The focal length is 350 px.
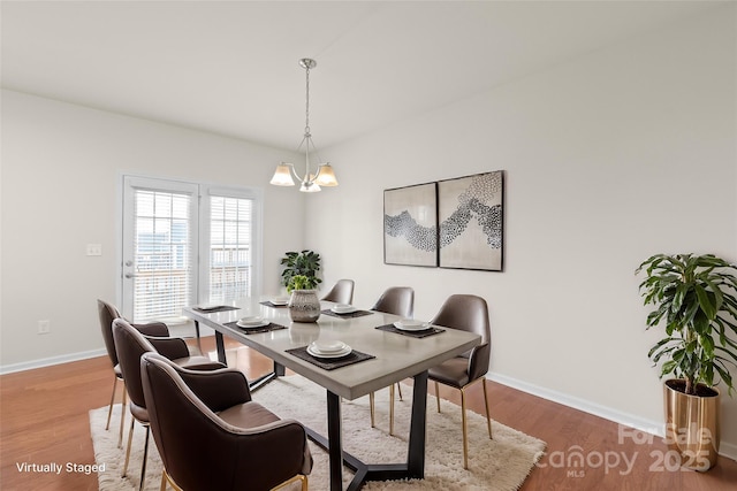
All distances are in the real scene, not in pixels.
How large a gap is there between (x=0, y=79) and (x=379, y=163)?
3723mm

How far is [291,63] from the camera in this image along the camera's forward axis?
9.34ft

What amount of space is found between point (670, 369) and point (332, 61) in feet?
10.4

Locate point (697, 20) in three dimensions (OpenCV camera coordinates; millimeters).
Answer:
(2124, -1458, 2240)

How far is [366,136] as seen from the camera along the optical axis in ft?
15.0

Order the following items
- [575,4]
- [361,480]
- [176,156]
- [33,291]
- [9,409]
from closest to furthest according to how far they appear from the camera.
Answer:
[361,480], [575,4], [9,409], [33,291], [176,156]

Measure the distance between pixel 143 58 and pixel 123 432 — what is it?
109 inches

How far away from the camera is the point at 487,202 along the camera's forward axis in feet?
10.7

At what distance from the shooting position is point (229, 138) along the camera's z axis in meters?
4.79

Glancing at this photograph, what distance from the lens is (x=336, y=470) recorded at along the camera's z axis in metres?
1.49

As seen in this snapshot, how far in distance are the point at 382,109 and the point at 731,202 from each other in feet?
9.62

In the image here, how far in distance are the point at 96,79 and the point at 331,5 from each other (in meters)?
2.42

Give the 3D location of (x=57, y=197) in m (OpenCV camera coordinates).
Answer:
(-3.23, -0.50, 3.59)

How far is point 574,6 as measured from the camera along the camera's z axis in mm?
2168

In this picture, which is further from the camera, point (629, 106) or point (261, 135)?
point (261, 135)

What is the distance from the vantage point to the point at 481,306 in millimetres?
2432

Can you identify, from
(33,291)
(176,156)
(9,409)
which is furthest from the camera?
(176,156)

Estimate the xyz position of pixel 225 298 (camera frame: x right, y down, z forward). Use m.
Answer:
(-2.01, 0.74, 4.86)

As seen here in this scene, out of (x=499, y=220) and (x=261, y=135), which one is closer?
(x=499, y=220)

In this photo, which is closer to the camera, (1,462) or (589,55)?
(1,462)

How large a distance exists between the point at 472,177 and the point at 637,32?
154 centimetres

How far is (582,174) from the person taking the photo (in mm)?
2719

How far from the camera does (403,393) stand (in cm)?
295
